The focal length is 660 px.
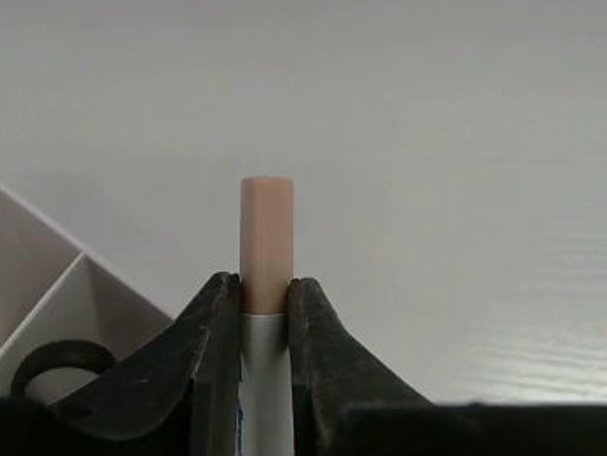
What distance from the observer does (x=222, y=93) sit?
32.4cm

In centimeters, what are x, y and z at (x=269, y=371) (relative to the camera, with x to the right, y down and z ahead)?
(-0.7, 3.1, 14.1)

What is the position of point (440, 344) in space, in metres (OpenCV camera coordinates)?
(0.052, 0.045, 0.253)

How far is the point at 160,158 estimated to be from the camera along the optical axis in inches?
12.20

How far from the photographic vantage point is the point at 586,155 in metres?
0.28

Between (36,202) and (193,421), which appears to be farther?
(36,202)

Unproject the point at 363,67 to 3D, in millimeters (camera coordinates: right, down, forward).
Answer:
(29, -79, 322)

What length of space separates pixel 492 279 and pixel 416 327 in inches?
1.45

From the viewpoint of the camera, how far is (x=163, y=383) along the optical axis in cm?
8.6

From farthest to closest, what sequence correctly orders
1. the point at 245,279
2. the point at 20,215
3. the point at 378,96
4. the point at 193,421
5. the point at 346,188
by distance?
1. the point at 378,96
2. the point at 346,188
3. the point at 20,215
4. the point at 245,279
5. the point at 193,421

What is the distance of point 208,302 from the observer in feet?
0.40

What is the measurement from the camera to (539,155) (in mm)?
288

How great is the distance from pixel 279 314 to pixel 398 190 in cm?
15.6

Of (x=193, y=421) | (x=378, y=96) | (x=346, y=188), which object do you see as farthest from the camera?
(x=378, y=96)

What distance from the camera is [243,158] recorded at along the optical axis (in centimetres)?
30.5

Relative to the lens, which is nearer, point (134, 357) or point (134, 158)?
point (134, 357)

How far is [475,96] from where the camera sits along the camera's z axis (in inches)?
12.06

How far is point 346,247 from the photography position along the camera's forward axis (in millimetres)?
277

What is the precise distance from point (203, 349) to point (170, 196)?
20.9cm

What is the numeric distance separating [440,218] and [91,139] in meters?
0.17

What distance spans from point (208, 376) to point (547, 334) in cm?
19.4

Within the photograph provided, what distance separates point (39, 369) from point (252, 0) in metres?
0.25

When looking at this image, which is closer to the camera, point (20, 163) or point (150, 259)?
point (150, 259)
